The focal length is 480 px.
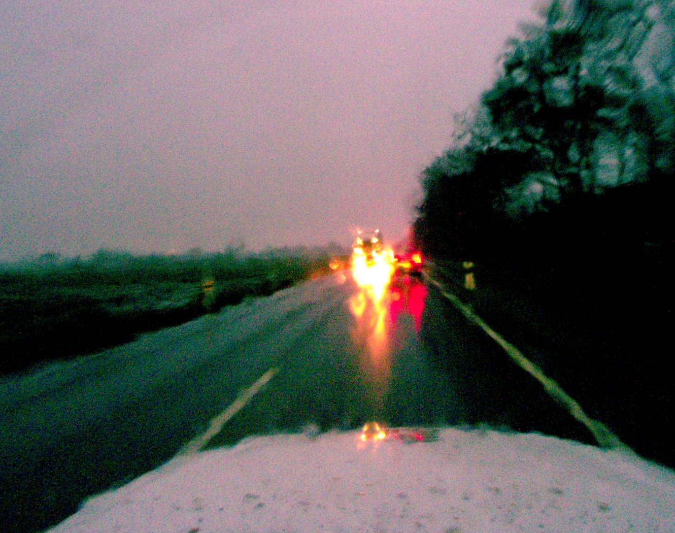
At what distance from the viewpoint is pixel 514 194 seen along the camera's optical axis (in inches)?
1256

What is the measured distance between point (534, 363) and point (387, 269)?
1685 centimetres

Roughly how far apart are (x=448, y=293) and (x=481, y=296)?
4.12 ft

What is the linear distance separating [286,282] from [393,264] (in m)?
7.78

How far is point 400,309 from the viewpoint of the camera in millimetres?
22555

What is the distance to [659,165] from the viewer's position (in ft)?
38.4

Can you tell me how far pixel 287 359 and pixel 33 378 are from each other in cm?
350

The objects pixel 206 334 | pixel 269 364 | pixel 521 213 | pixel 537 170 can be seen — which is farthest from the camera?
pixel 521 213

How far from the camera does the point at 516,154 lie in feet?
70.1

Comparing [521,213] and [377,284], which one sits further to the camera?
[521,213]

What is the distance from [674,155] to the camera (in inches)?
470

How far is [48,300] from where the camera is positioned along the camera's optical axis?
137 ft

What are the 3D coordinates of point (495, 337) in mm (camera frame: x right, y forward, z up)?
(2791, 8160, -1230)

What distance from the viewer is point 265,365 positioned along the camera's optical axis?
21.7 feet

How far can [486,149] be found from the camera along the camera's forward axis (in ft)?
72.3

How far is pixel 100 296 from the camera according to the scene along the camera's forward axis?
134ft

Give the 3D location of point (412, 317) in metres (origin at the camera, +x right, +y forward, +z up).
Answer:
(3.67, 22.60, -2.41)

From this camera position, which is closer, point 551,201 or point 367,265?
point 551,201

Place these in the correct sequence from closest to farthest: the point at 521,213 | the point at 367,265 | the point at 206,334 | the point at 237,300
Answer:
the point at 206,334 < the point at 237,300 < the point at 521,213 < the point at 367,265

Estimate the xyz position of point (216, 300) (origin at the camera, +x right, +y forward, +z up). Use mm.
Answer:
(-4511, 19001, -1237)

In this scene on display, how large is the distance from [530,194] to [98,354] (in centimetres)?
3124

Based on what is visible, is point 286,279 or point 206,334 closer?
point 206,334

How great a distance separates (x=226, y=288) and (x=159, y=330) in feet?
27.9
